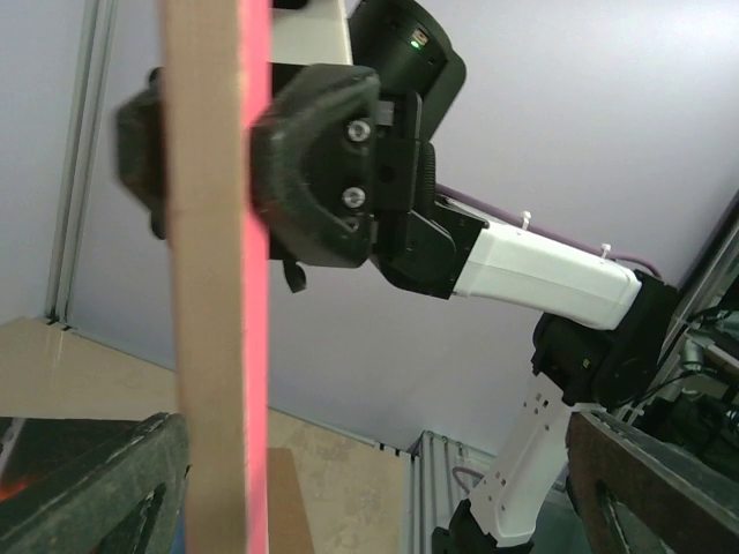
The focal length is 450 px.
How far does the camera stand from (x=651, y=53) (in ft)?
2.18

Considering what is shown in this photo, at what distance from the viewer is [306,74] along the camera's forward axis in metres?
0.12

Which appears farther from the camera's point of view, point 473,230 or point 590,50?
point 590,50

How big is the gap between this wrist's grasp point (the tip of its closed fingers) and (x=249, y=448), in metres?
0.03

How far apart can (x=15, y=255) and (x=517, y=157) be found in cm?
81.3

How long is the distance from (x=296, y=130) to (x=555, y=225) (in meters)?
0.72

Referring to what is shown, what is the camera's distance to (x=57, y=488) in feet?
0.20

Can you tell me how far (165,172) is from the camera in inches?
3.52

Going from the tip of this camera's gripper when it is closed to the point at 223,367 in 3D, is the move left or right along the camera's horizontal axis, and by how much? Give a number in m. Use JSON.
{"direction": "left", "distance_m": 0.033}

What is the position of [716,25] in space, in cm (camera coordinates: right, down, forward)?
(50.1, -36.7, 65.0)

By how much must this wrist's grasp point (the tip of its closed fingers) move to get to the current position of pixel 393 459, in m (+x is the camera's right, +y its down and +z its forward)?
(0.036, 0.276, 0.674)

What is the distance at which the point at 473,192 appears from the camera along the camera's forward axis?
73.3 cm

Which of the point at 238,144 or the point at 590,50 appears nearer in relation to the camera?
the point at 238,144

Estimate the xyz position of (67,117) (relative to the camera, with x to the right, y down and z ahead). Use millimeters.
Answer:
(-483, -257, 710)

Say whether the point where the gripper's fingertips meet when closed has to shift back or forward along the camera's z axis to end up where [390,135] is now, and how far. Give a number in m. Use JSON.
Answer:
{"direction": "forward", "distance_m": 0.079}

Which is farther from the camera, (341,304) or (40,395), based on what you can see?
(341,304)

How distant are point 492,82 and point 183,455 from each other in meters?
0.72

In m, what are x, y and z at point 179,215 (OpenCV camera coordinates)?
(-0.038, -0.012, 0.088)

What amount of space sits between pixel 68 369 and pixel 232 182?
0.76 meters

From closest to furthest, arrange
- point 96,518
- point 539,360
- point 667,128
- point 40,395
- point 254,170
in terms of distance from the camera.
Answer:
point 96,518 < point 254,170 < point 539,360 < point 40,395 < point 667,128

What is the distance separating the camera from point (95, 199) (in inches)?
30.51

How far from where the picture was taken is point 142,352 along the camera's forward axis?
0.85m

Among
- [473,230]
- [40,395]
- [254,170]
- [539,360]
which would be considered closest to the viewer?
[254,170]

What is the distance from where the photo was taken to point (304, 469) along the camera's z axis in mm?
676

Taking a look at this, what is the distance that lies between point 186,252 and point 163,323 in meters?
0.83

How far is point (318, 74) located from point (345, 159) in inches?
1.07

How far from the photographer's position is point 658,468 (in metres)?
0.07
